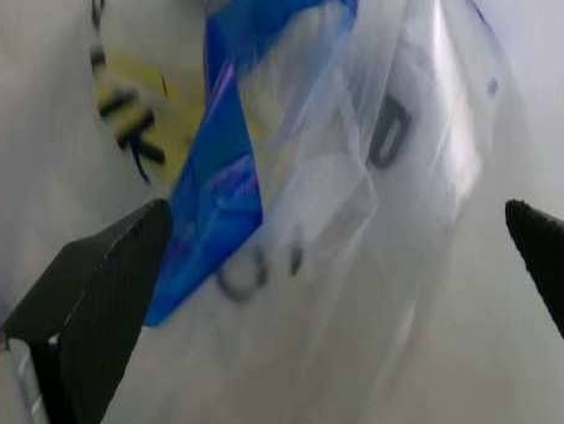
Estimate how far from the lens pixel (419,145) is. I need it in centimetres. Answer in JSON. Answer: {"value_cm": 21.4}
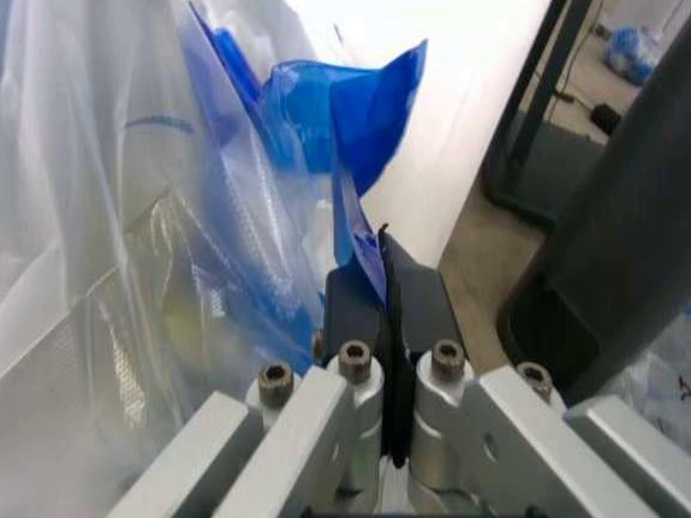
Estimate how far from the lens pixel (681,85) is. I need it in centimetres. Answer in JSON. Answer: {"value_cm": 53.8}
